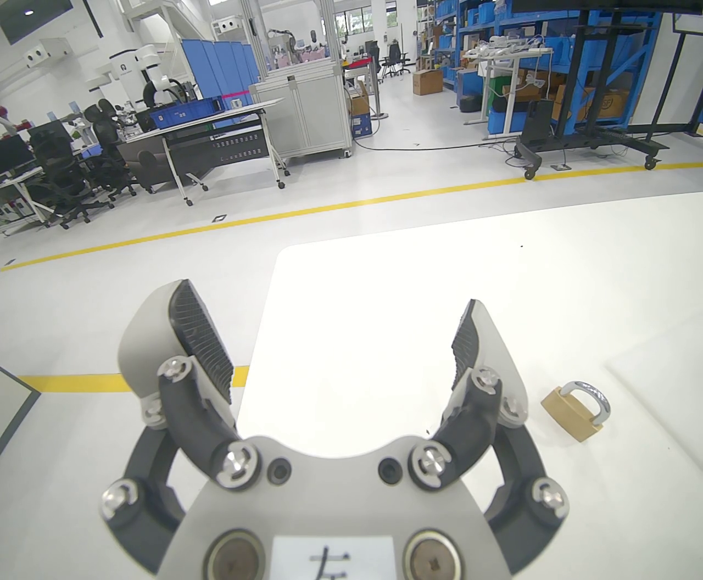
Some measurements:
(1) camera to the lock at (571, 413) distance pls
Answer in centimeters. Round it.
Solution: 22
(2) Tell me the distance between the camera and the spot at (430, 171). Answer in centimeters. Round it.
Solution: 227
(3) In this picture, how far from the camera is the spot at (465, 462) in centimeters? Round it.
Solution: 6
(4) is the spot at (223, 89) nearer to camera compared to the spot at (84, 365)
Yes or no?
Solution: no
(5) Estimate the distance that separates the lock at (571, 413) and the spot at (430, 171). Answer in centimeters. Round it.
Solution: 242
(6) the depth at the spot at (365, 14) in centimeters? Round it.
Solution: 501
